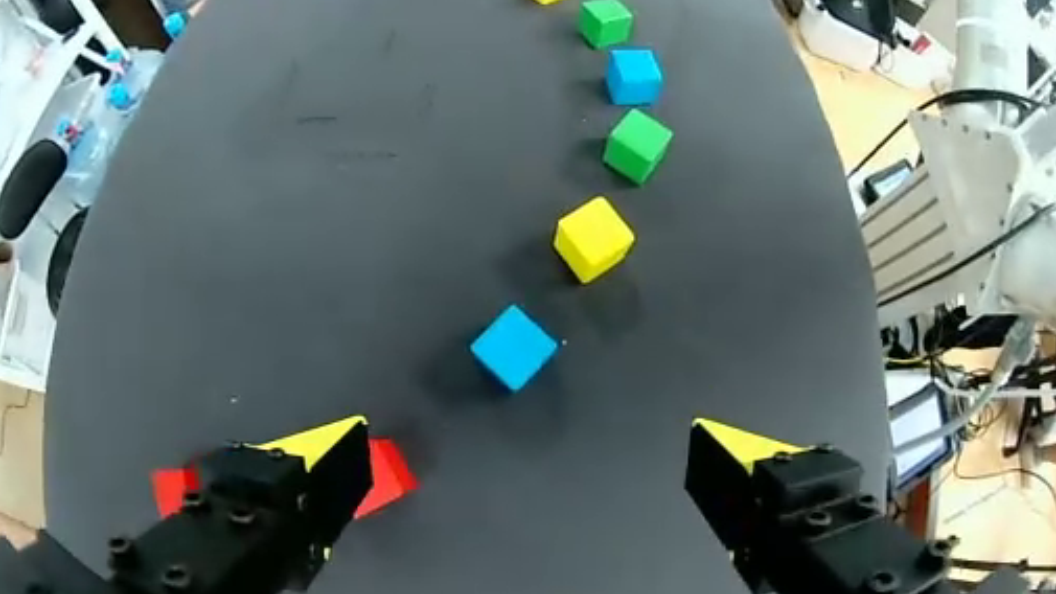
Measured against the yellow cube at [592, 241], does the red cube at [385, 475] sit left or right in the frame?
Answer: Left.
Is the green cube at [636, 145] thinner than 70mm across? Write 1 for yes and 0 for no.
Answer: 1
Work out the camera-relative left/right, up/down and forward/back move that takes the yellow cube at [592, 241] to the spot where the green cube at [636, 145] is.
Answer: Right 31mm, up 59mm, forward 24mm.
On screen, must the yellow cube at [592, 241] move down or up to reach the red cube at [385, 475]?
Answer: Down.
